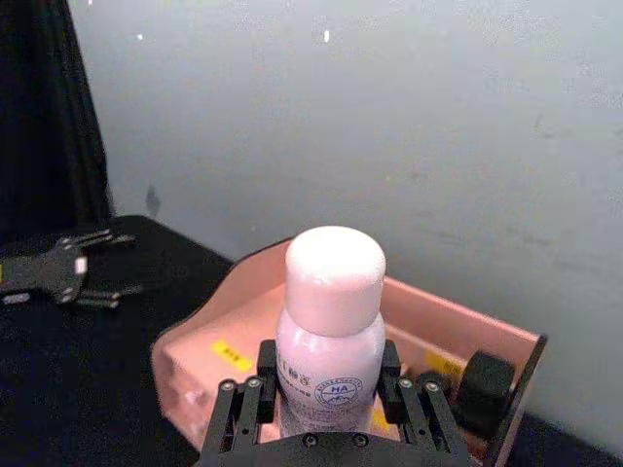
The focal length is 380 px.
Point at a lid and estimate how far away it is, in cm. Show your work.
Position in the image: (334, 263)
Edge pixels: (334, 336), (336, 227)
Span in pixels = √((336 - 334)² + (336 - 227)²) = 109 px
Actual span ≈ 3.6 cm
Depth = focal length · actual span / span in pixels = 380 · 3.6 / 109 = 12.6 cm
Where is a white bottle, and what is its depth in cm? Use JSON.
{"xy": [332, 328], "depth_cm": 12.2}
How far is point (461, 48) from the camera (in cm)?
34.9
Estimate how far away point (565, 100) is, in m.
0.310
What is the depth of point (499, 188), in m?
0.363
